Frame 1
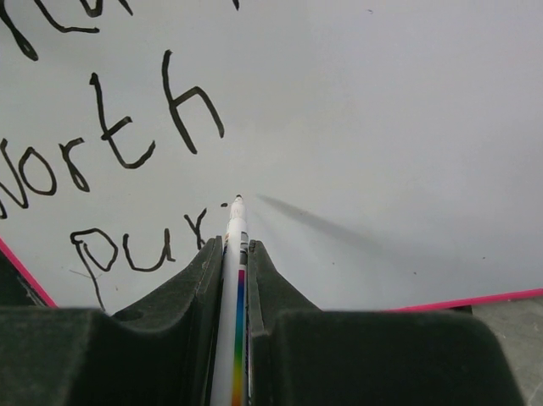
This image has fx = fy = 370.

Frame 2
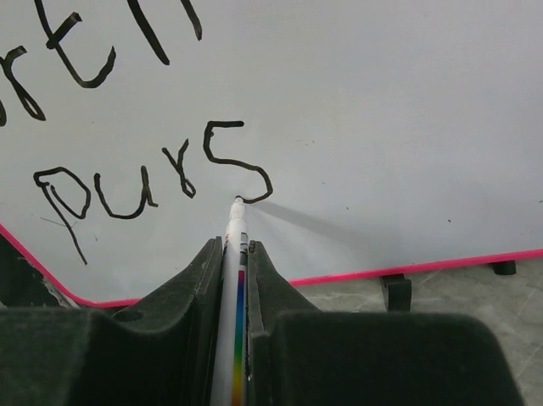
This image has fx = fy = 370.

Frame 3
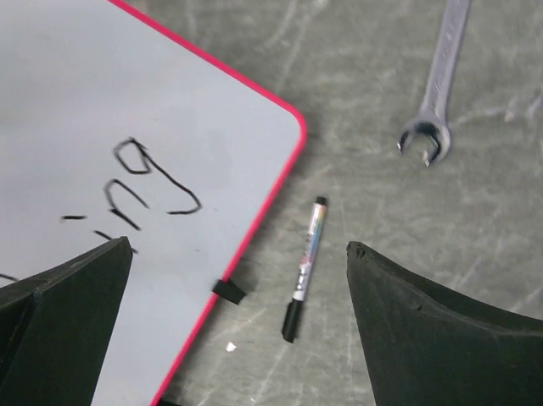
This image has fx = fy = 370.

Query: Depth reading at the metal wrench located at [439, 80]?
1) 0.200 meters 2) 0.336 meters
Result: 2) 0.336 meters
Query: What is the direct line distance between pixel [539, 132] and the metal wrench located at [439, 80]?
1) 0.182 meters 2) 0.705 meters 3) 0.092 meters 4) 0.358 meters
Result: 3) 0.092 meters
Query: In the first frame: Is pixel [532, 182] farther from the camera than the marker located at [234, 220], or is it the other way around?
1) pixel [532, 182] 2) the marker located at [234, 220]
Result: 1) pixel [532, 182]
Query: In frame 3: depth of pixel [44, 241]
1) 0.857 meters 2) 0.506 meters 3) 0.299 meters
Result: 3) 0.299 meters
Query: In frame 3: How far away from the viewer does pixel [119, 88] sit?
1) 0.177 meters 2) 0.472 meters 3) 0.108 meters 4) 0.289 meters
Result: 4) 0.289 meters
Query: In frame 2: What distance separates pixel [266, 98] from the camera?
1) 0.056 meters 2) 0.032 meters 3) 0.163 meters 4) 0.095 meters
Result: 3) 0.163 meters
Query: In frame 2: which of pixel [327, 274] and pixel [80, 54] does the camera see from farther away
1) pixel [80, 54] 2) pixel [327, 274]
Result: 2) pixel [327, 274]
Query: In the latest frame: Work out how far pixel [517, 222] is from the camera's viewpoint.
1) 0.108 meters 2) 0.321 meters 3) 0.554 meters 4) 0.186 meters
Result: 2) 0.321 meters
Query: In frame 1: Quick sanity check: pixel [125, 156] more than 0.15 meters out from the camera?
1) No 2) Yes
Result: 2) Yes
